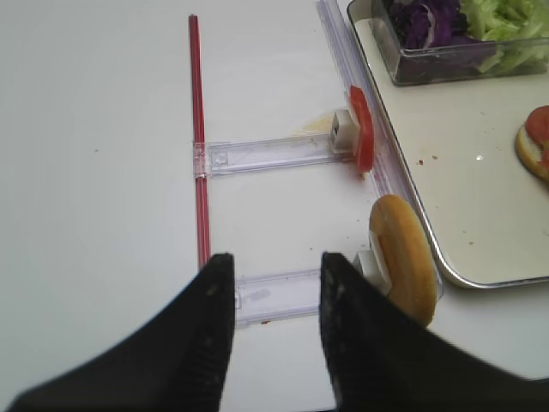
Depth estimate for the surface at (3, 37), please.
Approx. 0.490m.
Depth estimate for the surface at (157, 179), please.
Approx. 0.380m.
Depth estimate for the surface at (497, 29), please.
Approx. 0.419m.
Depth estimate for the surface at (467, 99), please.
Approx. 0.423m.
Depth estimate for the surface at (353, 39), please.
Approx. 0.483m.
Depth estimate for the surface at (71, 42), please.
Approx. 0.482m.
